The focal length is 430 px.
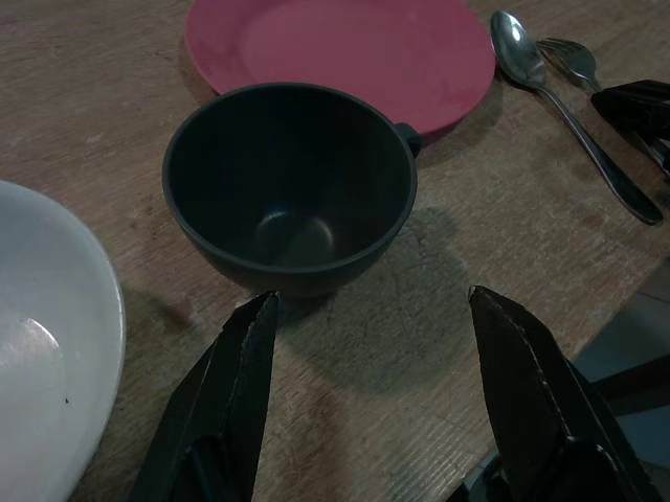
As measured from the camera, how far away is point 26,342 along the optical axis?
0.17m

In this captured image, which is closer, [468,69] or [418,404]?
[418,404]

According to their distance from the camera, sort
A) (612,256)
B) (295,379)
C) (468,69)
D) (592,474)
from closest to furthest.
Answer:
(592,474) < (295,379) < (612,256) < (468,69)

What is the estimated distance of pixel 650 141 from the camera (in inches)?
11.70

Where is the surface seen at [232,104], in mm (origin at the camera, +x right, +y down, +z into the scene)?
(-46, -62, 183)

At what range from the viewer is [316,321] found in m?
0.20

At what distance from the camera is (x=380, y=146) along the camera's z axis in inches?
7.49

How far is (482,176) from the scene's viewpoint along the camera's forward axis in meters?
0.26

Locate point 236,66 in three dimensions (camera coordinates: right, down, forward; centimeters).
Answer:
(-6.8, -12.1, 28.0)

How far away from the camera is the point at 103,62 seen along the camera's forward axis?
279mm

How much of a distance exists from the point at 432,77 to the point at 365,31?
0.233ft

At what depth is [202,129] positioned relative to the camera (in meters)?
0.18

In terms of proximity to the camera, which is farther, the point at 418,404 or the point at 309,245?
the point at 309,245

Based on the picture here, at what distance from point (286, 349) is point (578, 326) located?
0.15 metres

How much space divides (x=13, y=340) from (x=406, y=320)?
0.17 meters

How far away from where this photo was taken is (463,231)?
0.785ft

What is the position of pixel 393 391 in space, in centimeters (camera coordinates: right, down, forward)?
(2.4, 6.5, 19.0)

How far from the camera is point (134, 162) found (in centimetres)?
23.9

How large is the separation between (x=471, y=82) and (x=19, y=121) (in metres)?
0.28

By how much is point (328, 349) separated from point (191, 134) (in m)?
0.11

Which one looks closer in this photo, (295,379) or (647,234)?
(295,379)

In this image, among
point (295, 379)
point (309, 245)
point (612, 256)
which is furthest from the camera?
point (612, 256)

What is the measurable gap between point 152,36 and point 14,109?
105 mm
